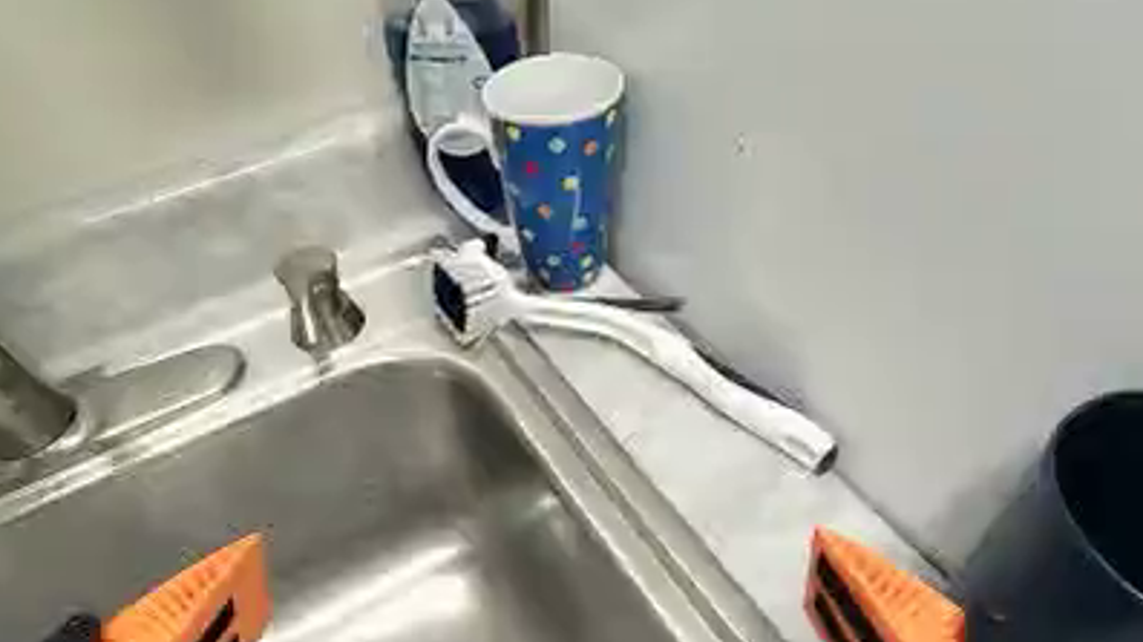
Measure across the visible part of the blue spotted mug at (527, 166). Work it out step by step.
Physical size ≈ 12.6 cm
Opposite edges: (427, 154), (615, 178)
Size in the image = sqrt((615 - 427)^2 + (178 - 154)^2) = 190 px
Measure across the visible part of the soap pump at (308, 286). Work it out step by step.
Physical size ≈ 7.5 cm
Opposite edges: (292, 251), (339, 350)
Size in the image = sqrt((339 - 292)^2 + (350 - 251)^2) = 110 px
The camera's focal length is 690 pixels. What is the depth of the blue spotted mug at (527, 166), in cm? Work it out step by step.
Depth = focal length * physical size / size in the image = 690 * 12.6 / 190 = 45.8 cm
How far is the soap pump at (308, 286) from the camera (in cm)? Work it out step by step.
Depth = focal length * physical size / size in the image = 690 * 7.5 / 110 = 47.0 cm
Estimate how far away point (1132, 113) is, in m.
0.207
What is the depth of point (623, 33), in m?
0.418
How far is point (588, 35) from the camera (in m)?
0.452
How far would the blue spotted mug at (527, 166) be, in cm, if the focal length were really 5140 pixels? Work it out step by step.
Depth = focal length * physical size / size in the image = 5140 * 12.6 / 190 = 340.9 cm
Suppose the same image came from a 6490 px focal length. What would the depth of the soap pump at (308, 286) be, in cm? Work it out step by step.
Depth = focal length * physical size / size in the image = 6490 * 7.5 / 110 = 442.5 cm
